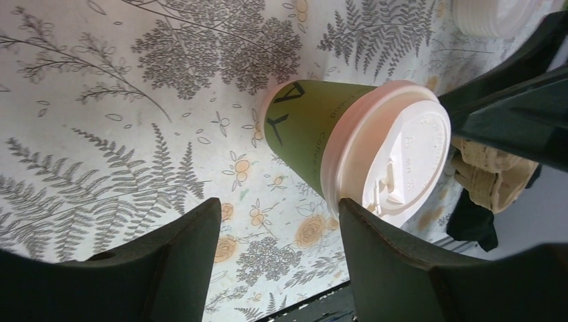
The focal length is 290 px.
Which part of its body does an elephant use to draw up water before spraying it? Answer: Its trunk.
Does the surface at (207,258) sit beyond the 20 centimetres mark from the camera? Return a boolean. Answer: false
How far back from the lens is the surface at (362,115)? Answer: 13.7 centimetres
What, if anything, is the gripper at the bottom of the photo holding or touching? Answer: The gripper appears to be touching the rim of a green and pale pink container with a white lid, using its right finger.
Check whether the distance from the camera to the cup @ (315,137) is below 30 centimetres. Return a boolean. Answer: true
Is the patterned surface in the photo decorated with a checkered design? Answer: No, the surface is decorated with a plant design.
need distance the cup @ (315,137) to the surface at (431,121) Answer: 6.1 centimetres
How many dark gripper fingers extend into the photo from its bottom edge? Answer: Two dark gripper fingers extend into the photo from its bottom edge.
